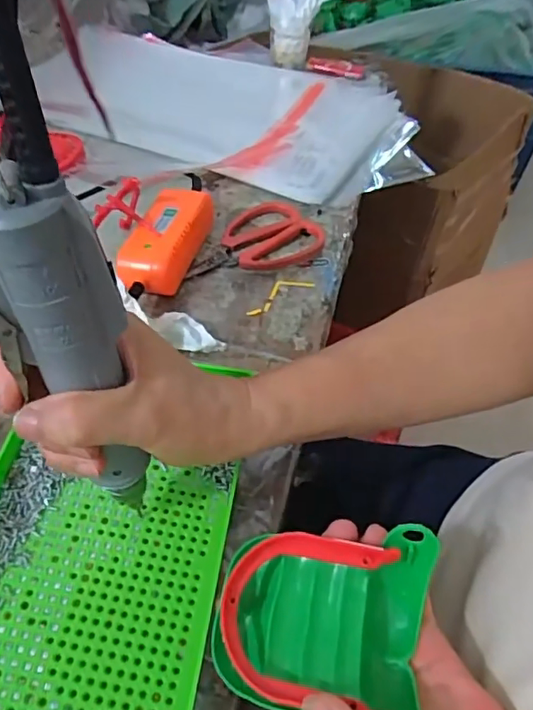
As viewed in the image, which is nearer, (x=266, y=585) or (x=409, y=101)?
(x=266, y=585)

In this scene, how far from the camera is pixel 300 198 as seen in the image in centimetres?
57.2

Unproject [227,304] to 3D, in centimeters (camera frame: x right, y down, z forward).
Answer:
(-3.5, -4.3, 47.8)

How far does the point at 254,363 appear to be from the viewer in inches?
17.17

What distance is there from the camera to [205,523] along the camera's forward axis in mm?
332

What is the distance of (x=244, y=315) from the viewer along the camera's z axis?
46.8 centimetres

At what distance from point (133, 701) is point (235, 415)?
0.158m

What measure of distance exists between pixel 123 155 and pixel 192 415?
0.483m

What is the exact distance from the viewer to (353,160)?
0.648m

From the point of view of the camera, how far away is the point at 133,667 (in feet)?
0.918

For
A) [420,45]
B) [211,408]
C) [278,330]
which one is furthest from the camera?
[420,45]

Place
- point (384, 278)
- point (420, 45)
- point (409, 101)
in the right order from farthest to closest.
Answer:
1. point (420, 45)
2. point (409, 101)
3. point (384, 278)

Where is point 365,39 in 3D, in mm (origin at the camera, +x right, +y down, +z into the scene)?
(280, -917, 1663)

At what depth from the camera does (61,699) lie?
0.267m

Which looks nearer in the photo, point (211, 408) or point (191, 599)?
point (211, 408)

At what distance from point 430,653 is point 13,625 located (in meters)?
0.222

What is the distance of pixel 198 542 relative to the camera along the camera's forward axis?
325 millimetres

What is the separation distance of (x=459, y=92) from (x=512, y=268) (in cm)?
108.2

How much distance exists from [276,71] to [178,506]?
0.660 meters

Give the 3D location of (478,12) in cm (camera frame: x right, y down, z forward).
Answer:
(60.0, -97.9, 166.8)

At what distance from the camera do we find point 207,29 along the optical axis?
94.80 inches

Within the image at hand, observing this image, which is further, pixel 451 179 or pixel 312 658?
pixel 451 179

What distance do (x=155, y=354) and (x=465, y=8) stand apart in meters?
1.871
